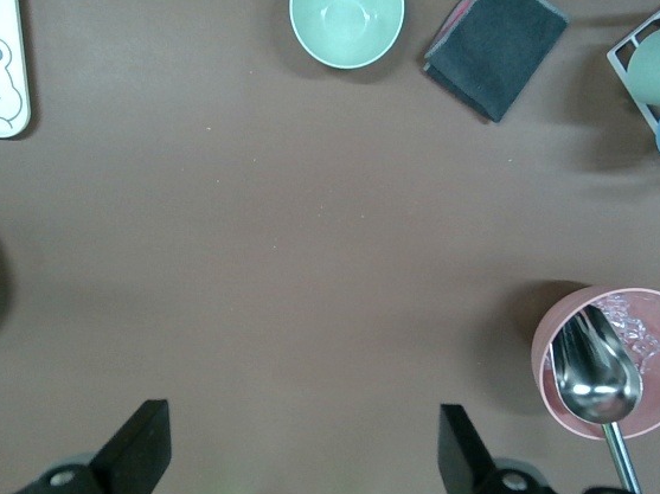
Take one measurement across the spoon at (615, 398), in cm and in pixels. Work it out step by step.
Actual size ~ 8.4 cm
Endpoints: (583, 419), (642, 382)
Size in pixels = sqrt((642 - 583)**2 + (419 - 382)**2) = 70 px
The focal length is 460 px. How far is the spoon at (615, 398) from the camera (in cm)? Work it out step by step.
Depth = focal length * actual size / size in pixels = 460 * 8.4 / 70 = 55.2 cm
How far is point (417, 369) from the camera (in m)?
0.63
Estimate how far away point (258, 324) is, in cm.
61.0
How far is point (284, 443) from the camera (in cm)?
65.2
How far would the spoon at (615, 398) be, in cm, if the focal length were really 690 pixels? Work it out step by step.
Depth = focal length * actual size / size in pixels = 690 * 8.4 / 70 = 82.8 cm
